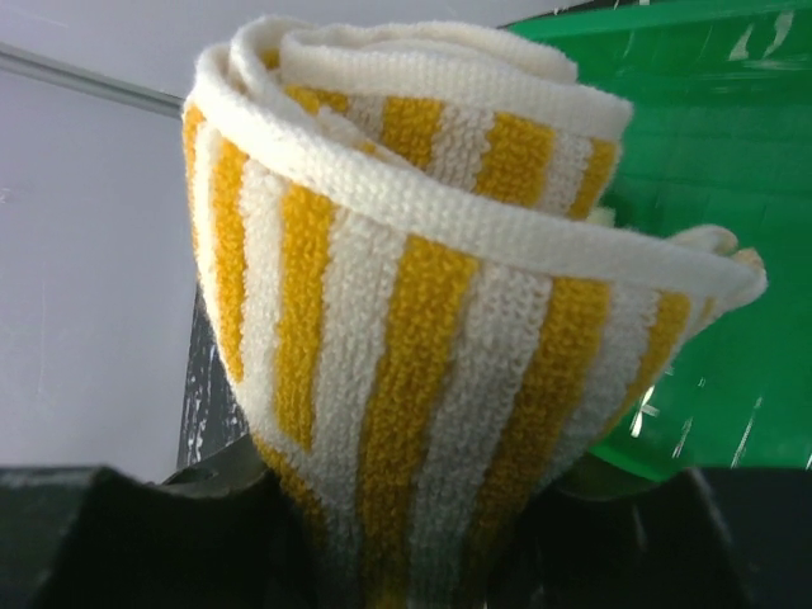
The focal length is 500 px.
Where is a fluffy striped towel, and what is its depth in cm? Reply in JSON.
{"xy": [433, 336], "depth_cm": 5.9}
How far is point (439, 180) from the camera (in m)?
0.068
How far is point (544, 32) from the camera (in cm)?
27.9
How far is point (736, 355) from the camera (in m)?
0.254
